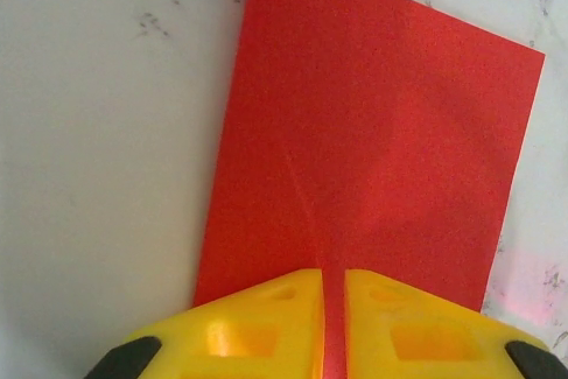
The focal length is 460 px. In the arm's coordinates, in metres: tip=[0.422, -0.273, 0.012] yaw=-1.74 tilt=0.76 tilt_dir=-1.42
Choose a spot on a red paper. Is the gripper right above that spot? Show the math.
Red paper: pixel (378, 111)
Going straight down, the gripper lands at: (323, 286)
Error right in the image ≈ 0.013 m
Error up in the image ≈ 0.037 m
Image right, in the arm's axes = (cos(yaw), sin(yaw)) = (cos(-1.74), sin(-1.74)) = (-0.168, -0.986)
Image up, in the arm's axes = (-sin(yaw), cos(yaw)) = (0.986, -0.168)
Move = error right * image right + error up * image up = 0.013 * (-0.168, -0.986) + 0.037 * (0.986, -0.168) = (0.034, -0.019) m
Target = tip + move = (0.422, -0.273) + (0.034, -0.019) = (0.456, -0.292) m
Length of the move = sqrt(0.034^2 + (-0.019)^2) = 0.039 m
Lined up (within 0.02 m)? 0.039 >= 0.02, so no
